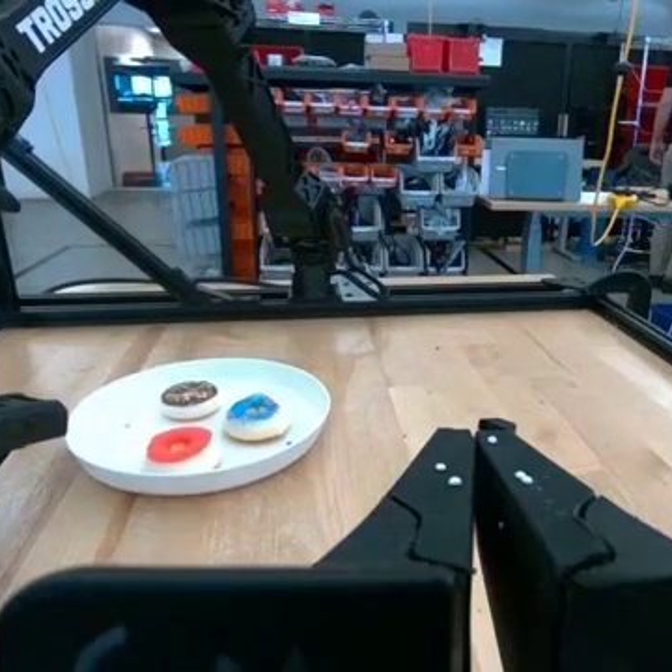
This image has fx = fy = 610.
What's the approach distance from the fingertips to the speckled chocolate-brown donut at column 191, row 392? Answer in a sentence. The approach depth from the fingertips to the speckled chocolate-brown donut at column 191, row 392 is about 13.5 inches.
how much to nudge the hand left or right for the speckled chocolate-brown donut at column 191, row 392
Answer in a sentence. The lateral move that lines the hand up with the speckled chocolate-brown donut at column 191, row 392 is 7.4 inches to the left.
